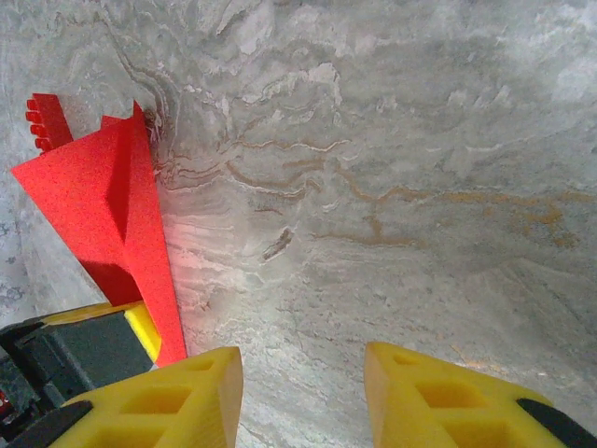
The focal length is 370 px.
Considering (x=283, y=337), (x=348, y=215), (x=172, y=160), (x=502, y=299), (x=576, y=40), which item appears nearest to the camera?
(x=576, y=40)

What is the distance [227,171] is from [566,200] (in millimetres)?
140

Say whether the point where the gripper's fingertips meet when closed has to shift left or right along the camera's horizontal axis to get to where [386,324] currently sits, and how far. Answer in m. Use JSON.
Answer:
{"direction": "right", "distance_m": 0.030}

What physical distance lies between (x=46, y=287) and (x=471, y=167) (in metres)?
0.618

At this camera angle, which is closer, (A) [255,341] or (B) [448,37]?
(B) [448,37]

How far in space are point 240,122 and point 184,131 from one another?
5.0cm

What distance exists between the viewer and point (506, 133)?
0.314ft

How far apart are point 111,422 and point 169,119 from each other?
185mm

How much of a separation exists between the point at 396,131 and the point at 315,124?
3.4 centimetres

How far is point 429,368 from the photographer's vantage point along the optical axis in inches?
2.98

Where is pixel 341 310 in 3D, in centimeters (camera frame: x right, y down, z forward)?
(1.7, 3.4, 14.6)

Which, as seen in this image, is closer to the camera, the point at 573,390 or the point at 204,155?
the point at 573,390

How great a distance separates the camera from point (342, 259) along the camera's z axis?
141 mm

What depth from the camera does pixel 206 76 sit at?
0.180 metres

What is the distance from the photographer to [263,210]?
0.551ft

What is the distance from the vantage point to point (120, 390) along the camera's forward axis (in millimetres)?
69

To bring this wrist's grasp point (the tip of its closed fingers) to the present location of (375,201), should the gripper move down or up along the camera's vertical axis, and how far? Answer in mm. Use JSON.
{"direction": "up", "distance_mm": 43}

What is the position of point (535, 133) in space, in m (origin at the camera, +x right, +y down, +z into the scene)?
(0.060, -0.023, 0.091)

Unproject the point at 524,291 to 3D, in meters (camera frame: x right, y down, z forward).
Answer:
(0.062, 0.018, 0.099)

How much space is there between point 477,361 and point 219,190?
0.138 m

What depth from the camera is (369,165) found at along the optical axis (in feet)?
0.413

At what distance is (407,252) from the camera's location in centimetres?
12.1

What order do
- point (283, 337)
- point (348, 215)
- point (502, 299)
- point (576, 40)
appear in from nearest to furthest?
point (576, 40), point (502, 299), point (348, 215), point (283, 337)

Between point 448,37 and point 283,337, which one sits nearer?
point 448,37

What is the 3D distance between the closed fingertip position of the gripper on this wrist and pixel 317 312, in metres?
0.062

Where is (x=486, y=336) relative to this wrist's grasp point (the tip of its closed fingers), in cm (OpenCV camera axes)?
(5.5, -0.2, 1.5)

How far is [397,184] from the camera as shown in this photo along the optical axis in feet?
0.393
